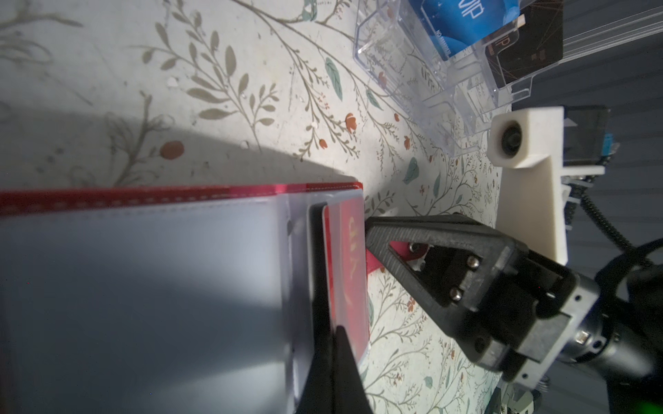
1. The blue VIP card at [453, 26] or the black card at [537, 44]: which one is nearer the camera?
the blue VIP card
